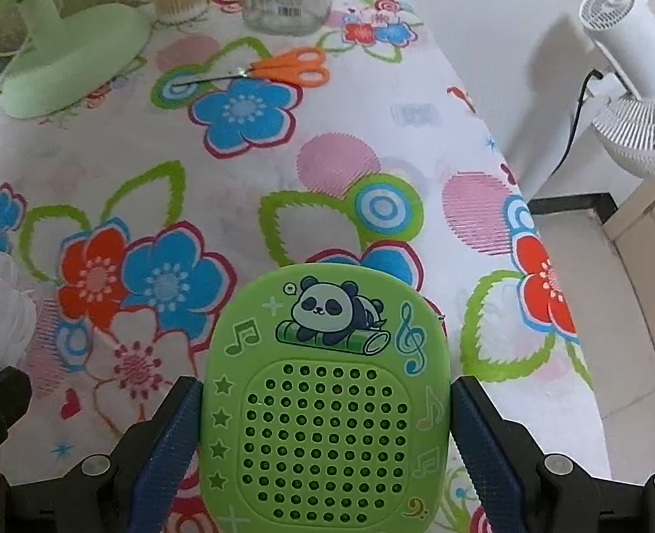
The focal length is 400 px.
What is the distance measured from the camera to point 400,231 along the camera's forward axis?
0.778 feet

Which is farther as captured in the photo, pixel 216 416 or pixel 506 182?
pixel 506 182

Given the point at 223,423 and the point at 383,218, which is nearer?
the point at 223,423

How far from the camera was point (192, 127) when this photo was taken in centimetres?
27.0

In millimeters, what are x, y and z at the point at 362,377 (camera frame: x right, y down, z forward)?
(10, 32, 112)

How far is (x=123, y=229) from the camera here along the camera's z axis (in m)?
0.233

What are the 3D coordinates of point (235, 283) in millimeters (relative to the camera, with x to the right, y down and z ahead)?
(-51, 9, 219)

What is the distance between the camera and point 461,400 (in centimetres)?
10.2

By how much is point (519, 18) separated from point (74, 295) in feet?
2.132

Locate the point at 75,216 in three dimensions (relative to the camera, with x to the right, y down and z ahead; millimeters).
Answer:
(-172, -35, 236)

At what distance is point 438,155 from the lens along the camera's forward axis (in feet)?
0.871

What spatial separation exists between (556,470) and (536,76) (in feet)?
2.377

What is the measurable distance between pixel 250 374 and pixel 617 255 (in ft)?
4.562

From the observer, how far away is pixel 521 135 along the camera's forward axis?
737 millimetres

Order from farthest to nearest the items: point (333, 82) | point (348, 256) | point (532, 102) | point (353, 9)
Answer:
1. point (532, 102)
2. point (353, 9)
3. point (333, 82)
4. point (348, 256)

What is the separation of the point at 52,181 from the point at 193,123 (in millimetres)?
119

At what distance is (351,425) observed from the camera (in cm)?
10.8

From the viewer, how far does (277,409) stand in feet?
0.354

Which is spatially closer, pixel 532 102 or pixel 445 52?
pixel 445 52

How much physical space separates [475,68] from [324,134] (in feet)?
1.472

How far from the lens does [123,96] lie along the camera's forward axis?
288 millimetres

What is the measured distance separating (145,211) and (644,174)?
0.599 m

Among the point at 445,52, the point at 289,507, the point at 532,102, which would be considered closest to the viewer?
the point at 289,507
